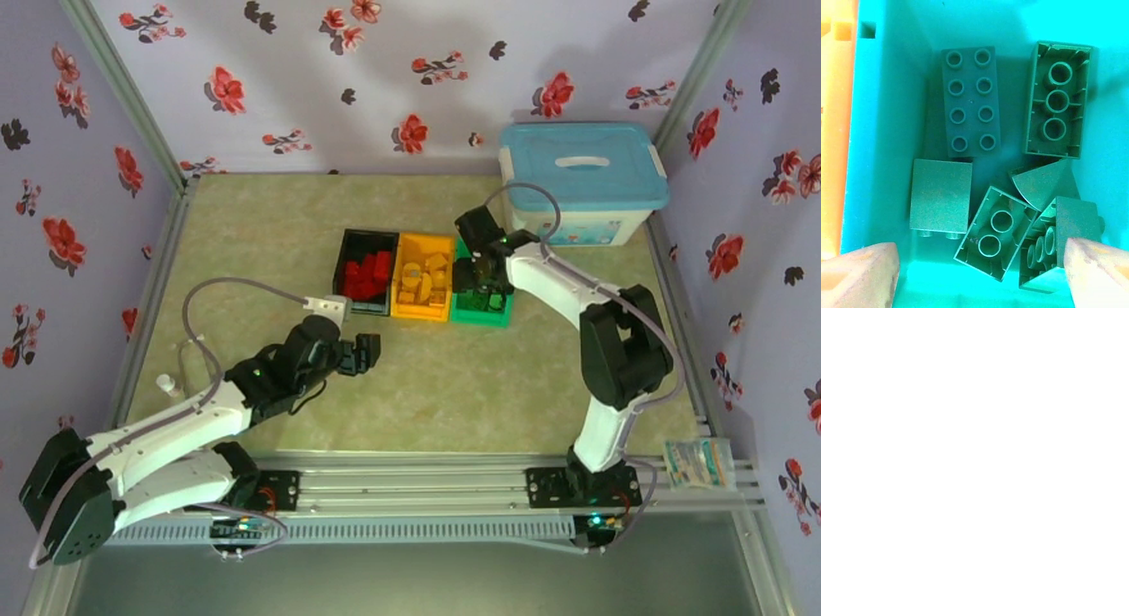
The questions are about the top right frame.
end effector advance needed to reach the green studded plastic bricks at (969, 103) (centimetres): 7.8
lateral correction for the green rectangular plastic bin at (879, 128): left
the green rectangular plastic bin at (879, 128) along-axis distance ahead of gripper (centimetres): 1.9
